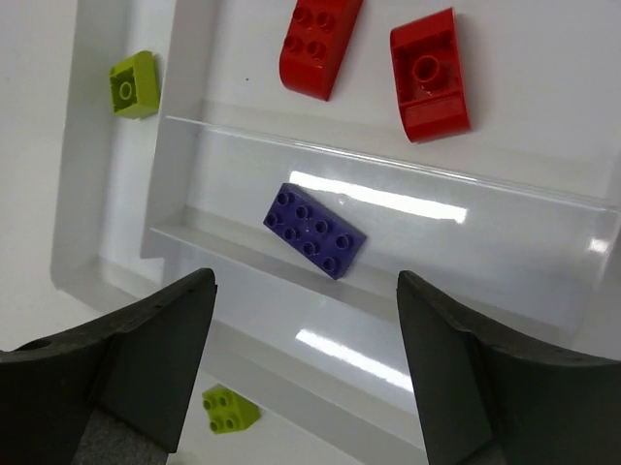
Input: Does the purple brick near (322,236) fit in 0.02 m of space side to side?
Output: no
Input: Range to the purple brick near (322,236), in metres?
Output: ~0.232 m
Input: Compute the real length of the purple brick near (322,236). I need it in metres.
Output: ~0.064 m
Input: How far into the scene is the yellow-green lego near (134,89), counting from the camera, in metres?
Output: ~0.293 m
